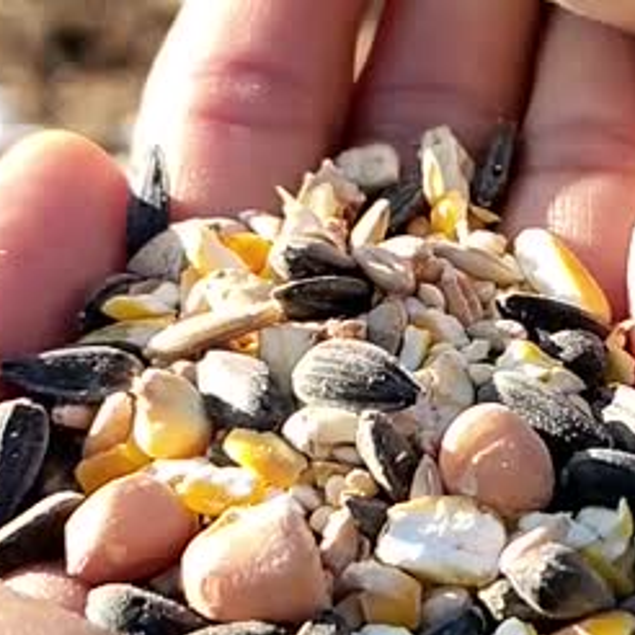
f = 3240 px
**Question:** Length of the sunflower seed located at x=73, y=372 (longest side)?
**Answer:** Approximately 1.1 centimetres.

